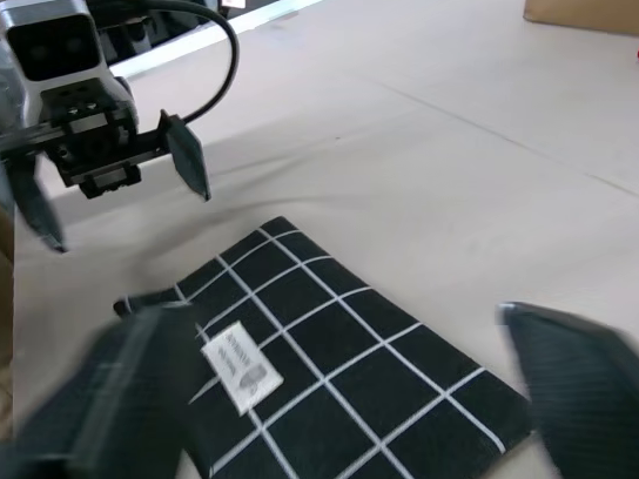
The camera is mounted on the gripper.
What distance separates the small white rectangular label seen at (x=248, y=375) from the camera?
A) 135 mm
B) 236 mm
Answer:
B)
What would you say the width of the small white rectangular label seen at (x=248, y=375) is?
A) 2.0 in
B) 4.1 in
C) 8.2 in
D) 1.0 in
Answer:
D)
